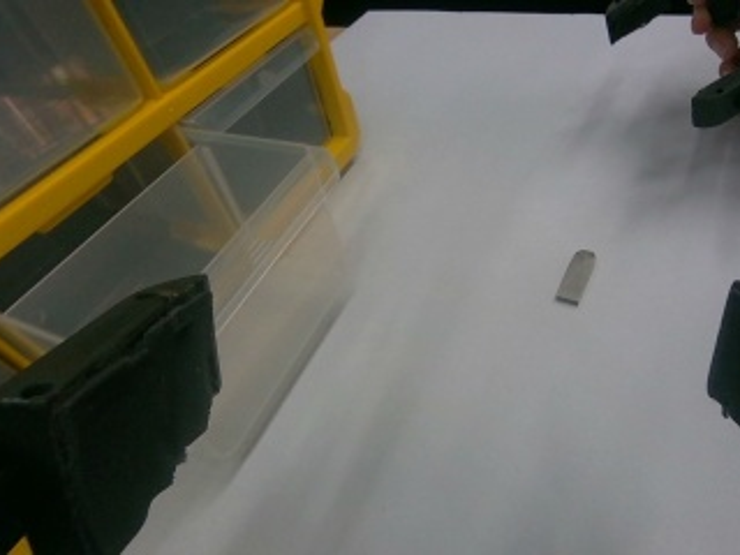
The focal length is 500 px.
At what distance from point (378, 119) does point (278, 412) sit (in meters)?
0.276

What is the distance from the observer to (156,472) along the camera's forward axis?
0.241 feet

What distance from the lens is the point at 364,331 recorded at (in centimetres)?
27.7

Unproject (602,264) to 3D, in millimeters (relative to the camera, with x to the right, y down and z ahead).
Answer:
(130, -7, 270)

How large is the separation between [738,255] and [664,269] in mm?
40

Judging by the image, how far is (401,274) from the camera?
301mm

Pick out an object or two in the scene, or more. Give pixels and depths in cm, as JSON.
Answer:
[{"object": "drawer", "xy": [190, 232], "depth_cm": 26.0}]

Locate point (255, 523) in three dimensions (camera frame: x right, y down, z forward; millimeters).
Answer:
(-48, 105, 219)

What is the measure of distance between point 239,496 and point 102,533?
181 mm

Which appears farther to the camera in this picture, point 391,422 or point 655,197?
point 655,197

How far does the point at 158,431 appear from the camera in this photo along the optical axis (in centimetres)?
7.4

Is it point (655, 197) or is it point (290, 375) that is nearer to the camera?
point (290, 375)

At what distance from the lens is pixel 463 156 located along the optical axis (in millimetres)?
370

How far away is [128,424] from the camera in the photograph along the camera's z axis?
6.8 centimetres

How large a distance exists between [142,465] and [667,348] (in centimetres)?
23.4

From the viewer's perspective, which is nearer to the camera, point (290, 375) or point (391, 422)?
point (391, 422)

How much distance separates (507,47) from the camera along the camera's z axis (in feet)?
1.562

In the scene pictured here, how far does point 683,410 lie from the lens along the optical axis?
0.206m
